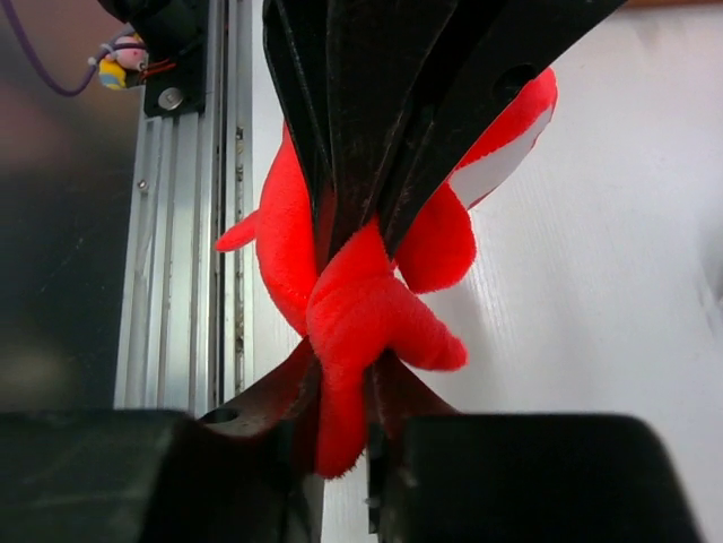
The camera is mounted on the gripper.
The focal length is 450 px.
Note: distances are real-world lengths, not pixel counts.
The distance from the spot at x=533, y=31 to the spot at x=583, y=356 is 326 millimetres.
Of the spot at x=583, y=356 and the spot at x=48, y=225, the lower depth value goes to the spot at x=583, y=356.
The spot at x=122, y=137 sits 492 millimetres from the camera.
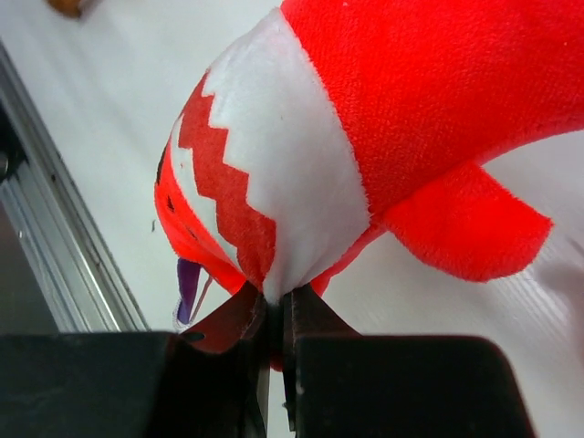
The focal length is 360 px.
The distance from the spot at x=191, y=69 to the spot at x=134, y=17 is 113 millimetres.
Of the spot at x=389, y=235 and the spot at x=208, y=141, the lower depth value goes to the spot at x=208, y=141.
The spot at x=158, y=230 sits 386 millimetres from the camera.
